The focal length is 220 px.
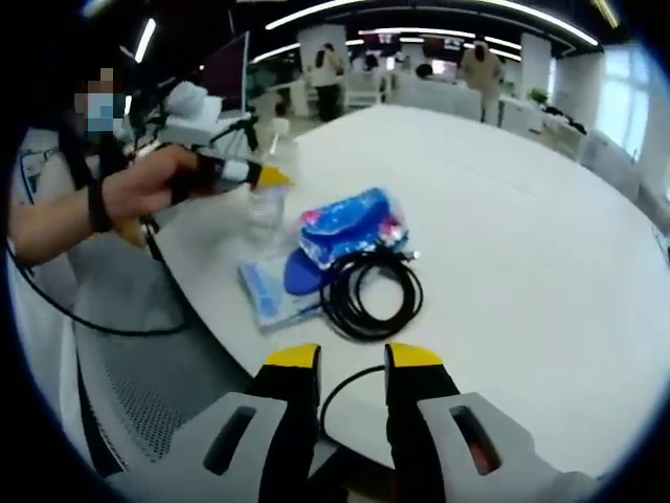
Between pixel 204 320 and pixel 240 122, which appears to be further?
pixel 240 122

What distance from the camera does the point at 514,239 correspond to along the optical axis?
0.289 meters

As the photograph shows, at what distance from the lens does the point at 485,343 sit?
192 mm

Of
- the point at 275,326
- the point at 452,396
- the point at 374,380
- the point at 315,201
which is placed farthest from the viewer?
the point at 315,201

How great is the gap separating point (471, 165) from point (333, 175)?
34.4cm

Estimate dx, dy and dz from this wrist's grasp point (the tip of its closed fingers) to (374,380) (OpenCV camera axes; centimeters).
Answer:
(1.5, 7.6, 5.7)

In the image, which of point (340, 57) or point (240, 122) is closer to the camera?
point (240, 122)

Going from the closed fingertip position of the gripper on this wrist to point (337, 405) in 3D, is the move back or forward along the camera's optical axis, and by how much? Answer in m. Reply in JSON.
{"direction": "forward", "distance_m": 0.042}

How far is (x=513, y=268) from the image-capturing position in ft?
0.827

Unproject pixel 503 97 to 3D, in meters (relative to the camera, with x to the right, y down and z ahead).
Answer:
(2.062, -1.940, 1.881)

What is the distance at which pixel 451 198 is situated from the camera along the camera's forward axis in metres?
0.373

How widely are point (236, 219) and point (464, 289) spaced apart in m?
0.397

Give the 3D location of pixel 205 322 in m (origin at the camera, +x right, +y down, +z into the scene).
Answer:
(-0.187, 0.102, 0.238)

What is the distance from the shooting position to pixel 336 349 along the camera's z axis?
0.212 m

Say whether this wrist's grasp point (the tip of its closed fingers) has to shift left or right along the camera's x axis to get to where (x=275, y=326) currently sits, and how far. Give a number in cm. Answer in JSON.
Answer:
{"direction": "left", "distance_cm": 9.3}

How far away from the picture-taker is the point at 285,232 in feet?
1.132

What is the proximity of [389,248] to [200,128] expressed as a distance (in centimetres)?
27.0

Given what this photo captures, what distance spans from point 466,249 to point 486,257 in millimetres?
33

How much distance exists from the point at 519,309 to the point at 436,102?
1124mm

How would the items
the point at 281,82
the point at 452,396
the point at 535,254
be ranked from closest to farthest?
the point at 452,396 < the point at 535,254 < the point at 281,82

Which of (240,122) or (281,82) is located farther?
(281,82)

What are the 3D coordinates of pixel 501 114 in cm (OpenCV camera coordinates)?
(206.4, -173.2, 202.2)

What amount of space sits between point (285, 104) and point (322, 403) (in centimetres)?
486.6

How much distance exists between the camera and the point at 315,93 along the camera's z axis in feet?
10.454

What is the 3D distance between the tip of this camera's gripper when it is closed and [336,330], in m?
0.108

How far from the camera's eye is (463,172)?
0.442m

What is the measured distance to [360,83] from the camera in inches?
97.13
